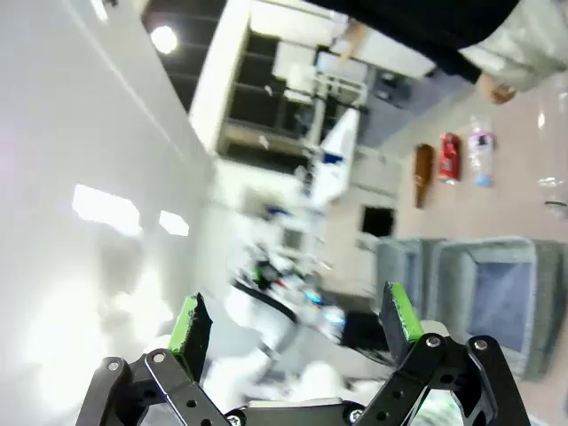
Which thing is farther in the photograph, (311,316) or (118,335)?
(118,335)

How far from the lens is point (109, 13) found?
5.569 feet

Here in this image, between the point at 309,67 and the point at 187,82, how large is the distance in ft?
6.531

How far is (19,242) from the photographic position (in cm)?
129.2

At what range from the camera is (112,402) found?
7.7 centimetres

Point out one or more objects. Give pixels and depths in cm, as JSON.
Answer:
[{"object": "red can", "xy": [450, 158], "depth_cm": 74.3}]

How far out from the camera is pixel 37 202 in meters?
1.438

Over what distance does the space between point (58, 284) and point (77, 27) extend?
1596 millimetres

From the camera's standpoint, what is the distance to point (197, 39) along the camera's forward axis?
4817mm

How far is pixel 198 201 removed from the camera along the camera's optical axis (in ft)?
17.023

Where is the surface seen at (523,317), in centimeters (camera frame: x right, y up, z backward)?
(41.6, -17.1, -43.7)

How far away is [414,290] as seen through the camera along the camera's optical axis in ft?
2.866

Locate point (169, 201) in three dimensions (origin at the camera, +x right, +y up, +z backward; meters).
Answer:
(-1.417, 0.213, -3.832)

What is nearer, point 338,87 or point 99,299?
point 99,299

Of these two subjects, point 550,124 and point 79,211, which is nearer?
point 550,124

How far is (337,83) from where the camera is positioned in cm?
442.3

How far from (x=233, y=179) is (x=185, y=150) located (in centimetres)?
146.8

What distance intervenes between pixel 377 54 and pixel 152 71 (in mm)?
2095
